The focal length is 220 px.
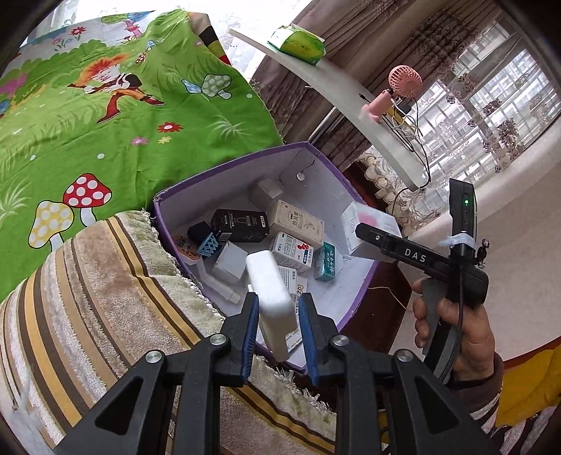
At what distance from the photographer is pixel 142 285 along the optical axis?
0.110m

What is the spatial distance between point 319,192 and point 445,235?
118.8 cm

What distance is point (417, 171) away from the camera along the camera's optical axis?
16.98 inches

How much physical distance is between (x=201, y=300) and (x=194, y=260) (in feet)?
0.386

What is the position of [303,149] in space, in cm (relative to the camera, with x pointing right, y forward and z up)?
(5.1, 37.7, 17.4)

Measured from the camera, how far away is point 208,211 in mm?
327

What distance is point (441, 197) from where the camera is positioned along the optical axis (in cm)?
124.3

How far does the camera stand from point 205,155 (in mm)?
250

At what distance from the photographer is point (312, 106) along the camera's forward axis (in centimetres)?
103.3

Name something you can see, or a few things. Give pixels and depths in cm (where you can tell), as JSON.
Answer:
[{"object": "slim white box", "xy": [271, 290], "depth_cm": 12.6}, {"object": "lace-curtained windows", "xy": [491, 116]}]

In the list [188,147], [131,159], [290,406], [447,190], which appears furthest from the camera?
[447,190]

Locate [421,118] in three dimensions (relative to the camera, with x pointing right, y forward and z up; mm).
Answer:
(1095, 1156, 937)

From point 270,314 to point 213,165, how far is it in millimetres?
203

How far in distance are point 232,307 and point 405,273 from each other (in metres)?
1.461

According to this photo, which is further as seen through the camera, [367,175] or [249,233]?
[367,175]

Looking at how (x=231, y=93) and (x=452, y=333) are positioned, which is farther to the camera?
(x=231, y=93)

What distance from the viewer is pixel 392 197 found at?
1418 millimetres

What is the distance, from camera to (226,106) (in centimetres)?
30.9
